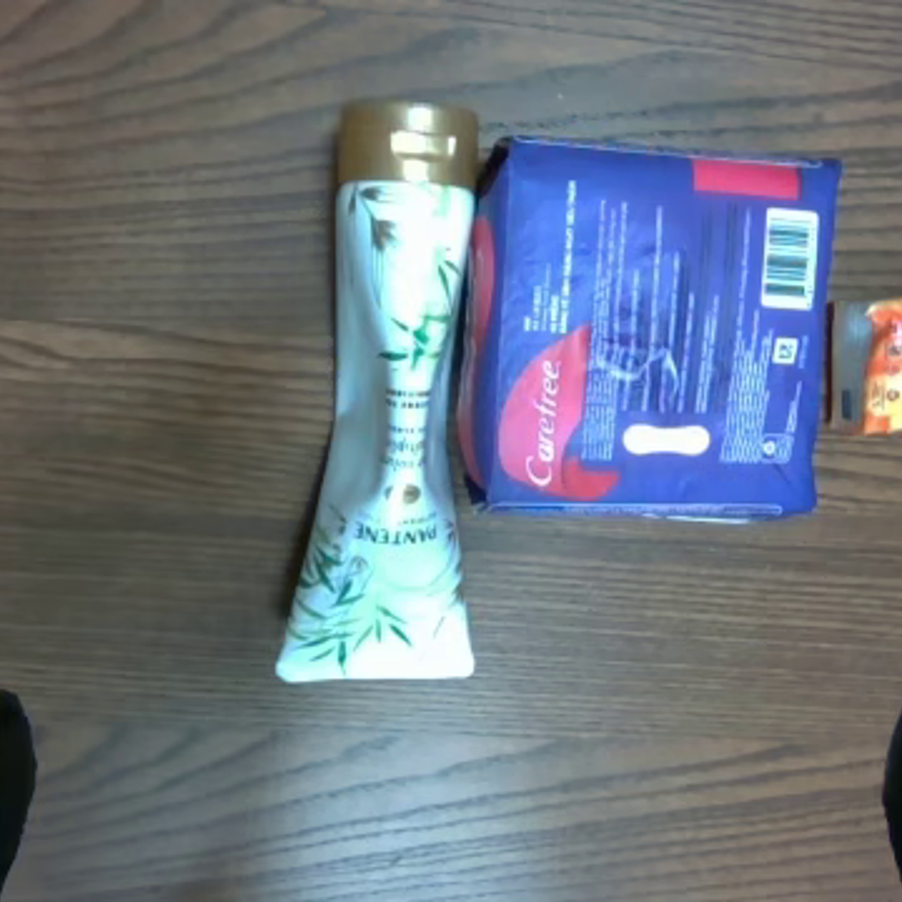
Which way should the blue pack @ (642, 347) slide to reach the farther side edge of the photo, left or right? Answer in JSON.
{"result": "left"}
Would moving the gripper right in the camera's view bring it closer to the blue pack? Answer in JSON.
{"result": "yes"}
